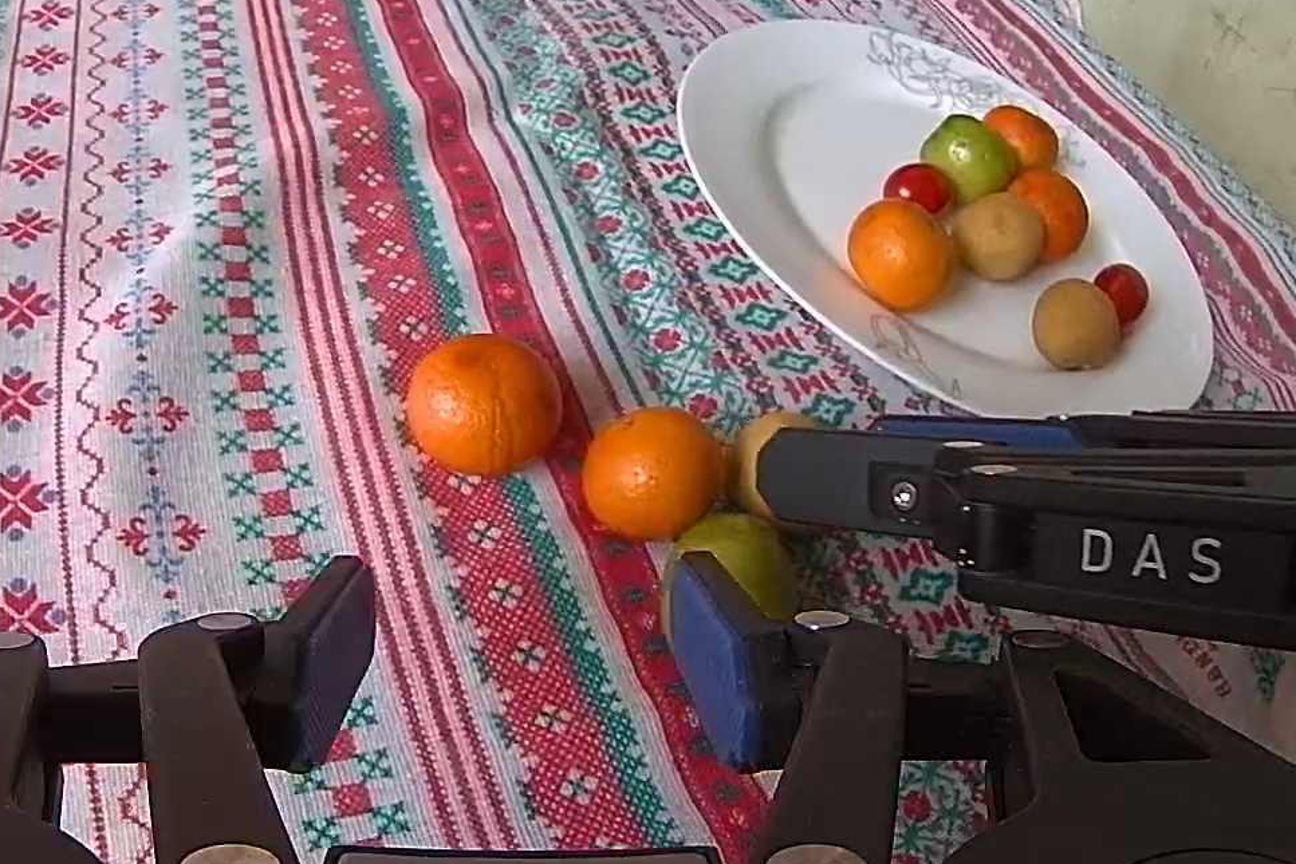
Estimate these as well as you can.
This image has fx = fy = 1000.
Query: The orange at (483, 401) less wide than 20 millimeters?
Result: Nope
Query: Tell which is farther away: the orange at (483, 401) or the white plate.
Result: white plate
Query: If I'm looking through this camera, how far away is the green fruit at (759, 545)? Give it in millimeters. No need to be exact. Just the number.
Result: 195
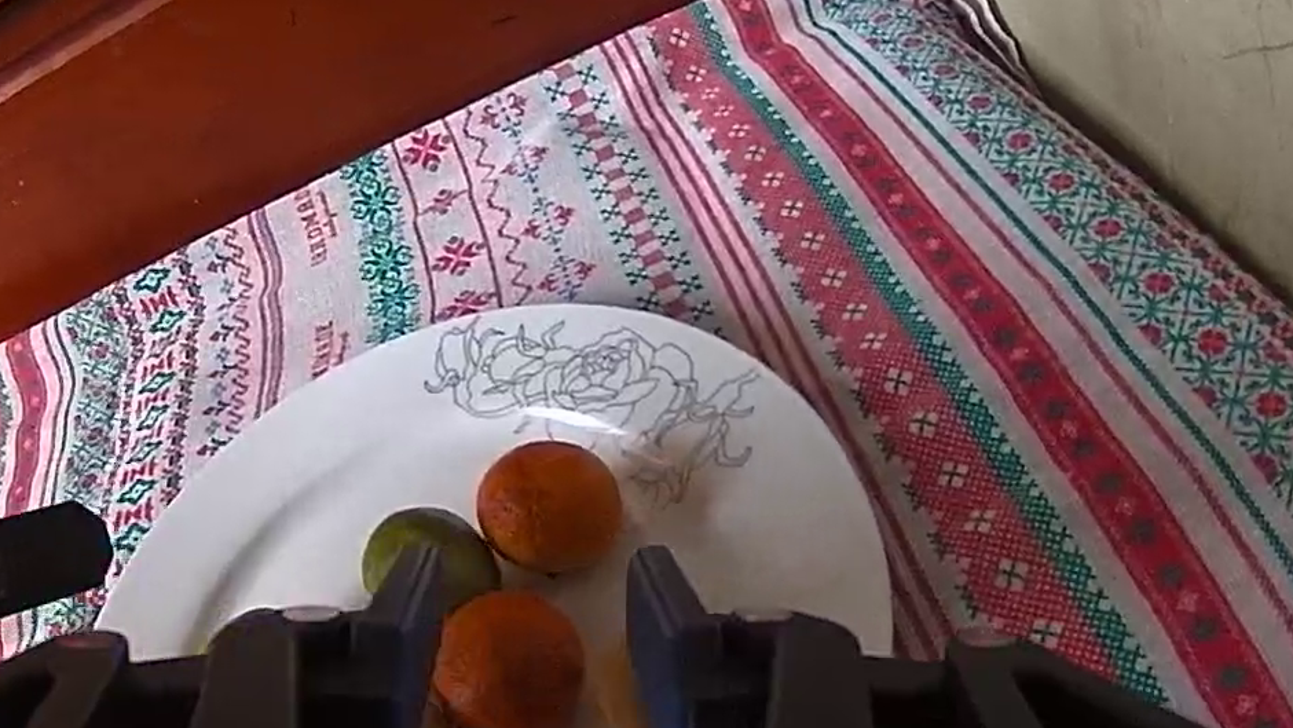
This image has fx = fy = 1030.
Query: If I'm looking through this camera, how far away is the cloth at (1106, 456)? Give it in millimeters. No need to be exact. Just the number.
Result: 187
